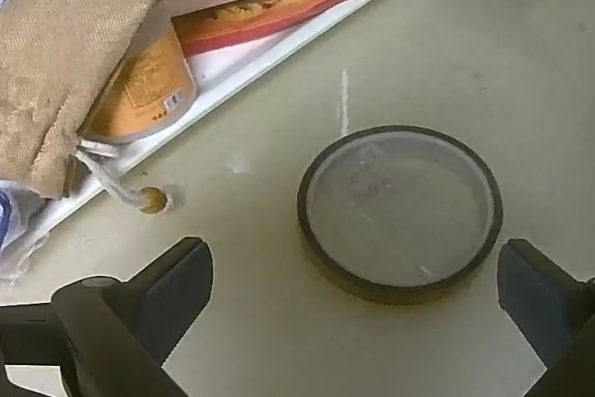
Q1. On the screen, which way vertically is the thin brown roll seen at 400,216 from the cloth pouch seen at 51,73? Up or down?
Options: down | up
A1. down

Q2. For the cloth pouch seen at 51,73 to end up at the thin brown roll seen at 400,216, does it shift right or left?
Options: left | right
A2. right

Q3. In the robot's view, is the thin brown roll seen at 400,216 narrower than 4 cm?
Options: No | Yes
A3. No

